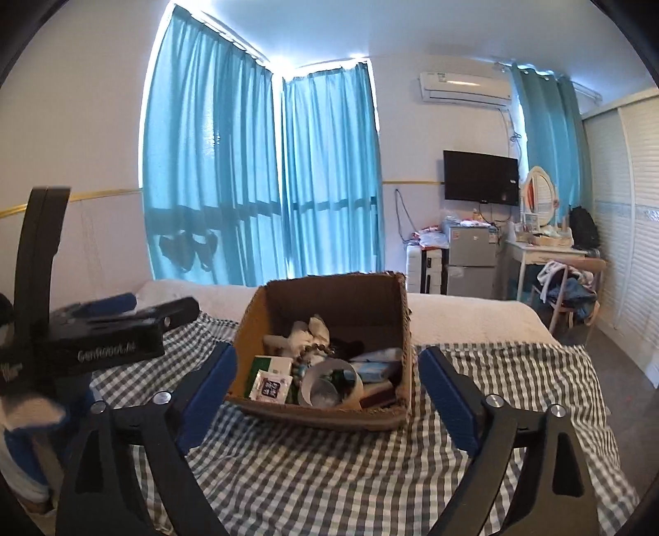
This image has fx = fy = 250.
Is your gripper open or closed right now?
Open, with the jaws apart.
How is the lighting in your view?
Bright, with daylight coming through the curtains.
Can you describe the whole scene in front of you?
I'm in a bedroom, facing a bed with a black-and-white checked cloth and an open cardboard box of assorted items on it. Behind the bed are blue curtains, a wall-mounted air conditioner, a dark screen, a small grey fridge and a white desk with an oval mirror. Another gripper is visible on the left.
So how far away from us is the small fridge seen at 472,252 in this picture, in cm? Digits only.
169.3
